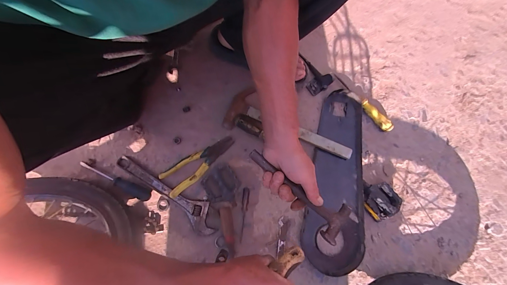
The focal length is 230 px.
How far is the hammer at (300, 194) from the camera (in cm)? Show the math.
Edges: (253, 150), (336, 242)
True size across the line of sight ≈ 22.4 cm
Size in the image = √((336 - 253)² + (242 - 150)²) = 124 px
Distance from the camera = focal length × true size / size in the image = 230 × 22.4 / 124 = 41.5 cm
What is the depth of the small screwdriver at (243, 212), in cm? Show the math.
Edges: (246, 187), (240, 242)
True size across the line of sight ≈ 13.7 cm
Size in the image = √((246 - 240)² + (242 - 187)²) = 55 px
Distance from the camera = focal length × true size / size in the image = 230 × 13.7 / 55 = 57.3 cm
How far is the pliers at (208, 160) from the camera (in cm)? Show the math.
Edges: (161, 179), (228, 136)
True size across the line of sight ≈ 19.6 cm
Size in the image = √((228 - 161)² + (179 - 136)²) = 80 px
Distance from the camera = focal length × true size / size in the image = 230 × 19.6 / 80 = 56.4 cm
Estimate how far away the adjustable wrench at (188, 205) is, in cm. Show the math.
Edges: (123, 155), (214, 232)
True size across the line of sight ≈ 28.8 cm
Size in the image = √((214 - 123)² + (232 - 155)²) = 119 px
Distance from the camera = focal length × true size / size in the image = 230 × 28.8 / 119 = 55.7 cm
